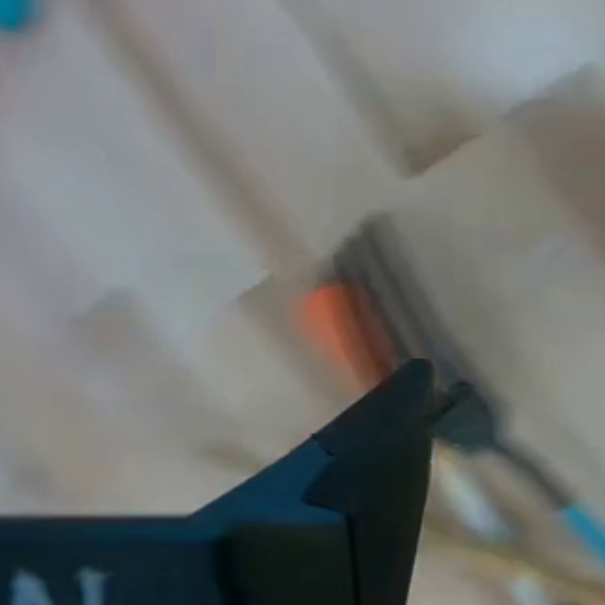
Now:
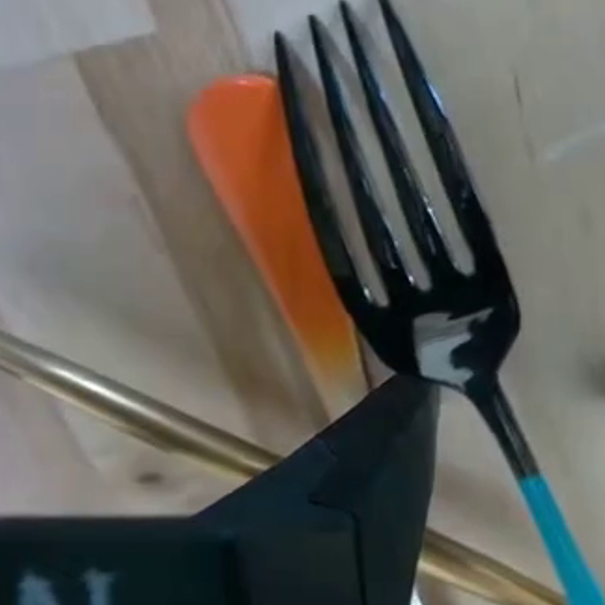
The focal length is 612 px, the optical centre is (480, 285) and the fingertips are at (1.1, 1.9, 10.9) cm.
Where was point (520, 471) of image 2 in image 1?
[559, 501]
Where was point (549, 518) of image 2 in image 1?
out of view
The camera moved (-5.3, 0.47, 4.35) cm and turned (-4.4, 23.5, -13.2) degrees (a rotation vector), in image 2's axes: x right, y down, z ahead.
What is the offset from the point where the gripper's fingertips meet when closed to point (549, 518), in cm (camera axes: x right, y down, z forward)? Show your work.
In image 1: out of view, so can't triangulate
Depth ≈ 10.5 cm
Right of the camera = (x − centre x) × depth ÷ focal length = (549 − 480) × 10.5 ÷ 612 = 1.2 cm
Down from the camera = (y − centre y) × depth ÷ focal length = (518 − 285) × 10.5 ÷ 612 = 4.0 cm
Offset = (right, down, depth) − fingertips = (1.2, 4.0, 10.5) − (1.1, 1.9, 10.9) = (0.1, 2.1, -0.4) cm
Is that point where the fingertips would close? no
